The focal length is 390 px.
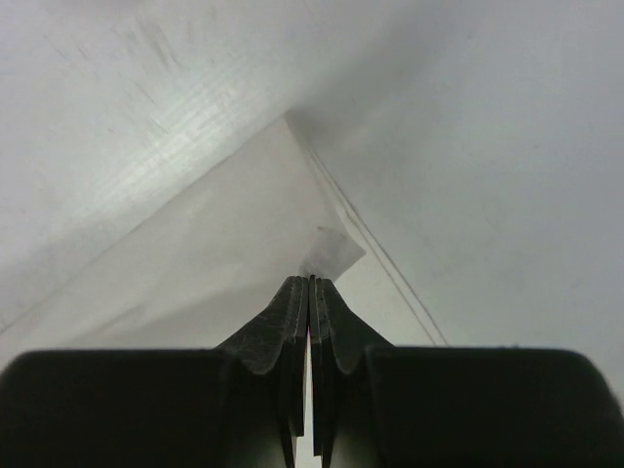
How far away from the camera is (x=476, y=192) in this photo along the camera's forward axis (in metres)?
0.247

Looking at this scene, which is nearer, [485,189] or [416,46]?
[416,46]

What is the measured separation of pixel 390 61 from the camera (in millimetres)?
216

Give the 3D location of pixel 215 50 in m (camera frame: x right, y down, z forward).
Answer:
(-0.052, -0.100, 0.209)

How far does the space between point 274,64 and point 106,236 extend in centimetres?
15.0

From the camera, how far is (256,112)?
222 millimetres

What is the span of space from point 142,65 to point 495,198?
0.747ft

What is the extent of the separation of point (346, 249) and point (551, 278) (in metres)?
0.152

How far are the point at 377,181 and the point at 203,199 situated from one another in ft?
0.359

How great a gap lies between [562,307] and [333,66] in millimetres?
239

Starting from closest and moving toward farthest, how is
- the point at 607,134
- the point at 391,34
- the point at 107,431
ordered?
the point at 107,431, the point at 391,34, the point at 607,134

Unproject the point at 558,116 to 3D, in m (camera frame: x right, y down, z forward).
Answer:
(0.151, -0.071, 0.232)

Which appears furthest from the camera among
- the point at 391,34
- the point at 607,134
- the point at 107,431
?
the point at 607,134

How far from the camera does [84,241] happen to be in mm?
246

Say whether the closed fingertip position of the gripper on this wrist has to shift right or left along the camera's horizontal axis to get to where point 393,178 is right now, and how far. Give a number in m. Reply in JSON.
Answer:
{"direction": "right", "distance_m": 0.055}

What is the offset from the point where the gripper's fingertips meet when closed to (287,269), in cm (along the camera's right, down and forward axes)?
(-1.3, 0.6, 11.2)

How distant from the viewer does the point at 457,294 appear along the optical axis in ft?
0.900

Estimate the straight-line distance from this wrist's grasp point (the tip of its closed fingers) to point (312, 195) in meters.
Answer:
0.102

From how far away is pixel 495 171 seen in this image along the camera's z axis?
24.2 cm

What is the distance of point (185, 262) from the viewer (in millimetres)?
254

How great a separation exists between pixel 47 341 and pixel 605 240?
1.313 feet

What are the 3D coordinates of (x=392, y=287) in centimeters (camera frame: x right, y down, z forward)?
(5.8, 3.8, 26.9)

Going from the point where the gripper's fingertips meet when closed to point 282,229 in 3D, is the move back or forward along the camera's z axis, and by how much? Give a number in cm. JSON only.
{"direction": "forward", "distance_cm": 10.1}

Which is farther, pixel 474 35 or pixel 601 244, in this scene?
pixel 601 244

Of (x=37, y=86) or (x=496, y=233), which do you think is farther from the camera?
(x=496, y=233)

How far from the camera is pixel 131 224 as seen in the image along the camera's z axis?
24.3cm

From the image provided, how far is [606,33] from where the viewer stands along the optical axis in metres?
0.216
